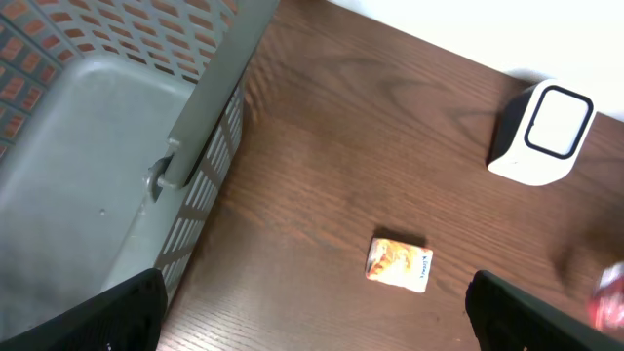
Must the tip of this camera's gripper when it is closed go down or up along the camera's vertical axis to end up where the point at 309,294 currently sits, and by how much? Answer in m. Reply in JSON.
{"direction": "down", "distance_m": 0.118}

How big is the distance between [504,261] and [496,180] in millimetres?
116

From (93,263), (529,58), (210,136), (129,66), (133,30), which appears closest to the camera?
(210,136)

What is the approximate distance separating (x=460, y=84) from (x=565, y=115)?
144mm

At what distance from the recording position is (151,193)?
13.8 cm

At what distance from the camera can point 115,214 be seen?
0.38 metres

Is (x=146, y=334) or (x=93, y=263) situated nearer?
(x=146, y=334)

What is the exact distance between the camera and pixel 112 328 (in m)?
0.07

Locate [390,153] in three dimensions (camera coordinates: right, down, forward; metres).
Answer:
(0.108, -0.032, 0.454)

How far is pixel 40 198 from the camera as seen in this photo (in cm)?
36.9

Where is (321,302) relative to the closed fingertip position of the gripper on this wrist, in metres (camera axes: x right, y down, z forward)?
(0.009, 0.128, 0.308)

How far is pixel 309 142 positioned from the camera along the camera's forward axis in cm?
44.4

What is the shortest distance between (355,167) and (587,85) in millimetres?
369

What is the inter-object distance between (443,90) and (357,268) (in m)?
0.30

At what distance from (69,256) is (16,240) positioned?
0.06 m

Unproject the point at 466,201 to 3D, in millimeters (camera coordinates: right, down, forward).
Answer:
(217, 36, 452)

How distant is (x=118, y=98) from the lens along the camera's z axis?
40.3 centimetres

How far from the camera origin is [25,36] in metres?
0.33

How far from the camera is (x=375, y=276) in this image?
392 mm

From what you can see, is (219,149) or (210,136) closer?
(210,136)

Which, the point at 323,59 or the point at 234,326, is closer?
the point at 234,326

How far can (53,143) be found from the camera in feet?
1.25

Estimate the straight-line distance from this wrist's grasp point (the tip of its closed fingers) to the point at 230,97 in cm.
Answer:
10.4

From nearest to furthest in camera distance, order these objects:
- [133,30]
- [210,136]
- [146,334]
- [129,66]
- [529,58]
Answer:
[146,334] < [210,136] < [133,30] < [129,66] < [529,58]

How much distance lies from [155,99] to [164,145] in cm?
6.3

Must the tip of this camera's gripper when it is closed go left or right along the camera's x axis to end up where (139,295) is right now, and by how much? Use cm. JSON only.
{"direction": "left", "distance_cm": 4.7}

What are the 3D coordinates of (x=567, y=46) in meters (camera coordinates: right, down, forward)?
(0.333, -0.171, 0.412)
